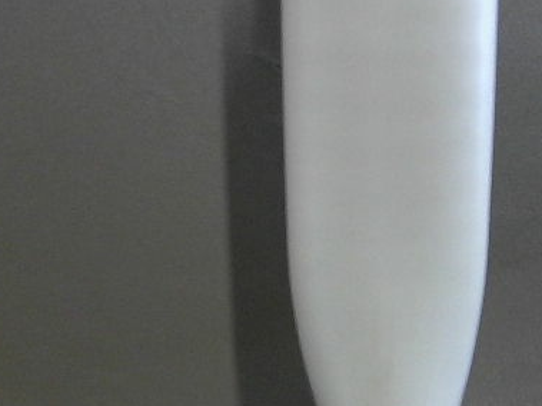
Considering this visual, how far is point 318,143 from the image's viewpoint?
0.120 metres

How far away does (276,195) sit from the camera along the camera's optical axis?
0.637ft

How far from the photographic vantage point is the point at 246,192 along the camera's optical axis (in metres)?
0.195

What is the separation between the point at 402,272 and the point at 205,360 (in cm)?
9.9

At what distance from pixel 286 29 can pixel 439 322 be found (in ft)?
0.204

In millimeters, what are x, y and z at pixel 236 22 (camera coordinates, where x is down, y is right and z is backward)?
(-53, -10, -192)

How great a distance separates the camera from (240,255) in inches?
7.72

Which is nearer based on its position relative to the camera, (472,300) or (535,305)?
(472,300)

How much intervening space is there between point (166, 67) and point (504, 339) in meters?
0.127

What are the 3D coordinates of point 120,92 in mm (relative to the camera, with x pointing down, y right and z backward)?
(-32, -44, -197)

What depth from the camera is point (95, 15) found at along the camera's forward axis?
19.6 cm

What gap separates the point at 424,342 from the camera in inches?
4.58

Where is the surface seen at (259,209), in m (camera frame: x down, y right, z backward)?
(0.002, -0.003, -0.195)

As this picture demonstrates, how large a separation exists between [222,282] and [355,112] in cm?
9.4

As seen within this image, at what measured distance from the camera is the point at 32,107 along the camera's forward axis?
7.84 inches

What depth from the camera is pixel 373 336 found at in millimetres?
117

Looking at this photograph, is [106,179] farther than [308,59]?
Yes

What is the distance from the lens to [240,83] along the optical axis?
7.61 inches

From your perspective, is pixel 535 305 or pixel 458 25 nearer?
pixel 458 25

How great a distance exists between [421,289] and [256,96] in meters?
0.095

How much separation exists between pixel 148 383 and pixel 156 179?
6.1cm
